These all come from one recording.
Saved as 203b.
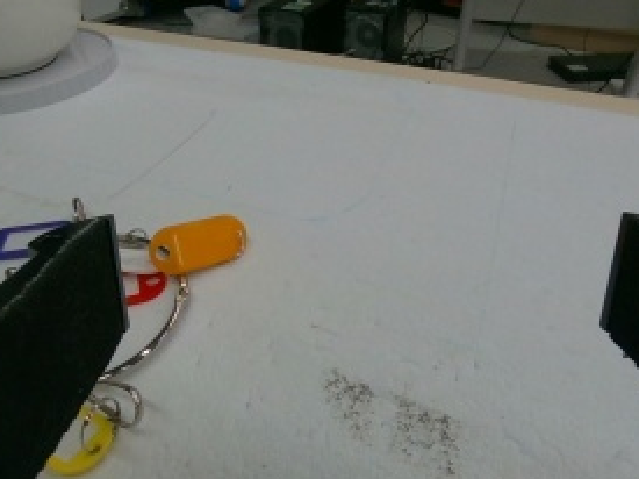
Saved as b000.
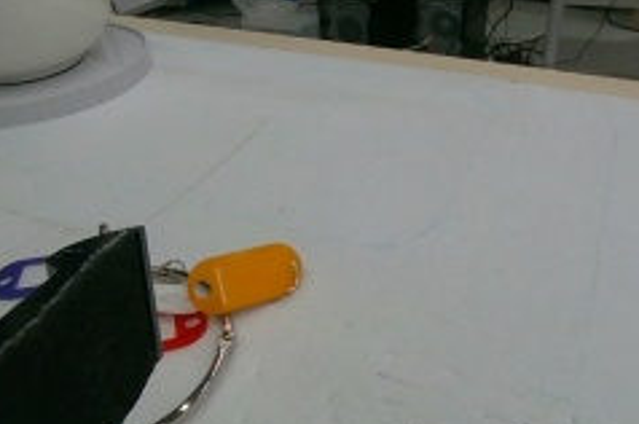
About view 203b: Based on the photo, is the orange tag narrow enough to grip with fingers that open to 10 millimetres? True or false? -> False.
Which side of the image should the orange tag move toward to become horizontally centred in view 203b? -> right
